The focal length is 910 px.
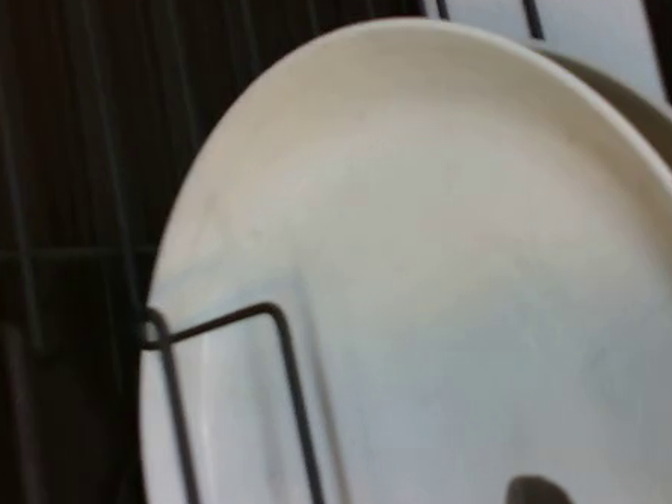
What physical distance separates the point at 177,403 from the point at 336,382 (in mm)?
46

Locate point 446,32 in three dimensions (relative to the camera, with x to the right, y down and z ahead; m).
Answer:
(0.021, -0.042, 0.177)

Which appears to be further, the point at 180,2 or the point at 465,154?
the point at 180,2

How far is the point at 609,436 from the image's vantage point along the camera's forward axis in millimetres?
169

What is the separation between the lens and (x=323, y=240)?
22.4 centimetres

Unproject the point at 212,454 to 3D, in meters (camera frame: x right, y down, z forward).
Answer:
(-0.034, 0.055, 0.247)

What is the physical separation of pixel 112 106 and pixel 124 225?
3.9 cm

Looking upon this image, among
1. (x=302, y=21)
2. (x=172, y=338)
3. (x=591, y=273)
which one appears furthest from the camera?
(x=302, y=21)

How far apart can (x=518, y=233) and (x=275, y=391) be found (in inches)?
3.36

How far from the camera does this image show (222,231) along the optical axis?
238 millimetres

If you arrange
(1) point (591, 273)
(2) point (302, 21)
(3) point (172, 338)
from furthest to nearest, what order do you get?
(2) point (302, 21) → (3) point (172, 338) → (1) point (591, 273)

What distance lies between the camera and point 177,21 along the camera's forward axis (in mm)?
305

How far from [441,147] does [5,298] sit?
0.422ft

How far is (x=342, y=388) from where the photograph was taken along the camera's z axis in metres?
0.222

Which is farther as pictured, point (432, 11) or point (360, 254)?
point (432, 11)

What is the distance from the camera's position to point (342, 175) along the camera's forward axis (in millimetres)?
217

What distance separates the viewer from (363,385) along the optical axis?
21.8 centimetres

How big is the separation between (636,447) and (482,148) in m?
0.066

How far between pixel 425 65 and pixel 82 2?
0.144m

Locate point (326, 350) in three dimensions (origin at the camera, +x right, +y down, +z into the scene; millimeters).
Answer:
(-2, 25, 226)

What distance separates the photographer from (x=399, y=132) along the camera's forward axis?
20.2cm

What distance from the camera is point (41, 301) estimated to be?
0.830ft
